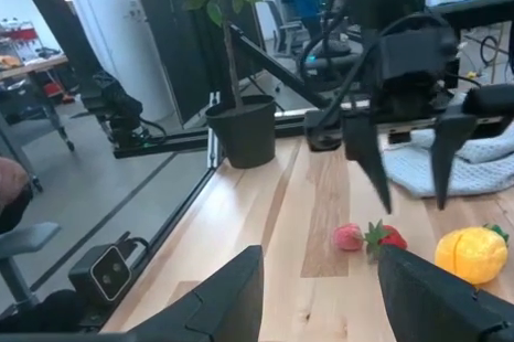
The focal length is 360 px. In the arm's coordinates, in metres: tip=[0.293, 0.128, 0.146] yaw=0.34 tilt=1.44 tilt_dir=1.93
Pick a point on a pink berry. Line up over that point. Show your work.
Pink berry: at (347, 237)
Going straight down, the gripper lands: below the image
Error right in the image: about 0.029 m
Error up in the image: about 0.210 m
Image right, in the arm's axes = (cos(yaw), sin(yaw)) = (cos(0.34), sin(0.34)) = (0.943, 0.333)
Image up, in the arm's axes = (-sin(yaw), cos(yaw)) = (-0.333, 0.943)
Move = error right * image right + error up * image up = 0.029 * (0.943, 0.333) + 0.210 * (-0.333, 0.943) = (-0.043, 0.208) m
New position = tip + move = (0.293, 0.128) + (-0.043, 0.208) = (0.250, 0.336) m
Distance to move = sqrt((-0.043)^2 + 0.208^2) = 0.212 m
Lined up before moving (within 0.02 m)? 0.212 >= 0.02, so no
